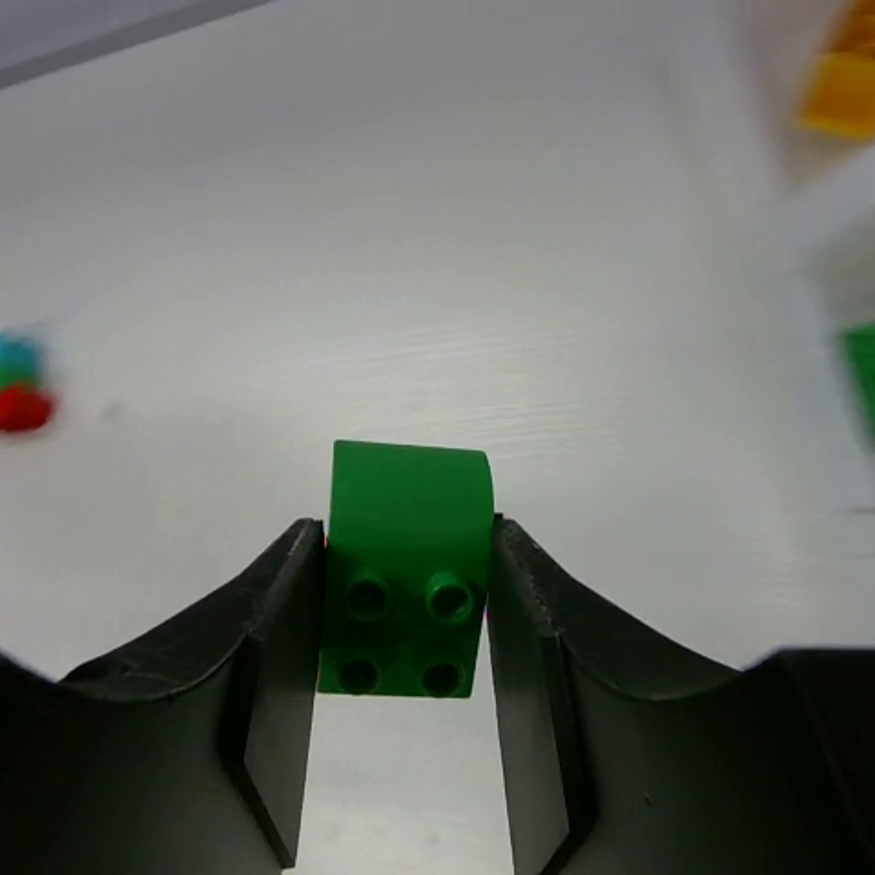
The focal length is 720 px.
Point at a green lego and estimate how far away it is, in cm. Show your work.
Pixel: (412, 509)
Opposite edges: (399, 695), (416, 447)
Size in the image = √((416 − 399)² + (695 − 447)²) = 249 px
Real size ≈ 5.0 cm
Distance = focal length × real size / size in the image = 720 × 5.0 / 249 = 14.5 cm
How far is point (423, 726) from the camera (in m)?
0.346
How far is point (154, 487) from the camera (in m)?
0.437
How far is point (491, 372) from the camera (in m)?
0.359
